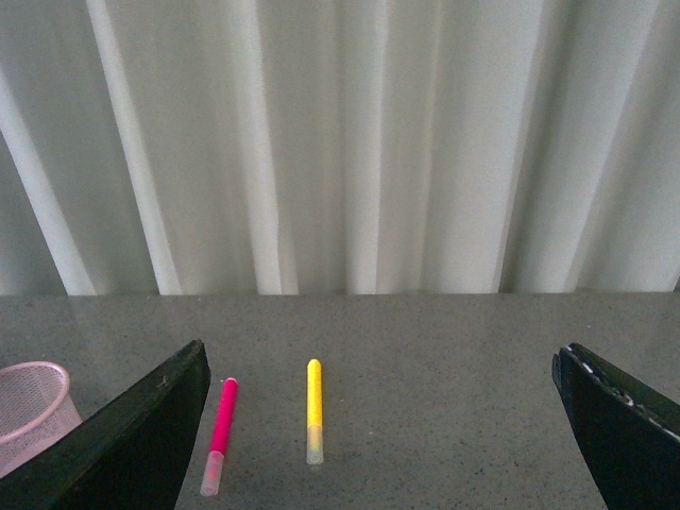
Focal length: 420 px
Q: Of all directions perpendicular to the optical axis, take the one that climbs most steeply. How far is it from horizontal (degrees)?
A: 63
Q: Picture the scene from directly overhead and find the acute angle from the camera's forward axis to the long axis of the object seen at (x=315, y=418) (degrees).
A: 3
